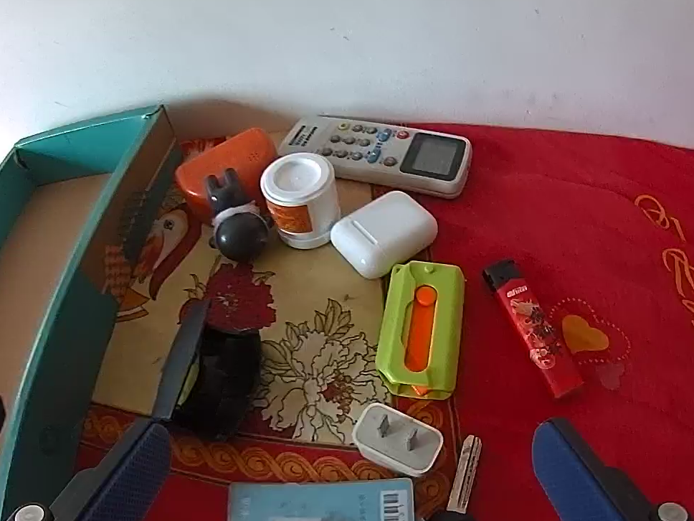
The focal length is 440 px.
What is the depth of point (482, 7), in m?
0.24
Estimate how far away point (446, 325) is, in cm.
21.6
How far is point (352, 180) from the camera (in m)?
0.30
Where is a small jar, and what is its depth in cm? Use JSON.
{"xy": [300, 199], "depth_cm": 23.5}
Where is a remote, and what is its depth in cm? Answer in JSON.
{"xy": [378, 153], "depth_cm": 29.2}
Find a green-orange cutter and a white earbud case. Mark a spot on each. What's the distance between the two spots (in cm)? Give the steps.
Green-orange cutter: at (421, 333), depth ≈ 21.6 cm
White earbud case: at (385, 231), depth ≈ 24.9 cm
Difference across the image ≈ 5.7 cm
Depth difference = 24.9 - 21.6 = 3.3 cm
Total distance = sqrt(difference across the image^2 + depth difference^2) = sqrt(5.7^2 + 3.3^2) = 6.6 cm
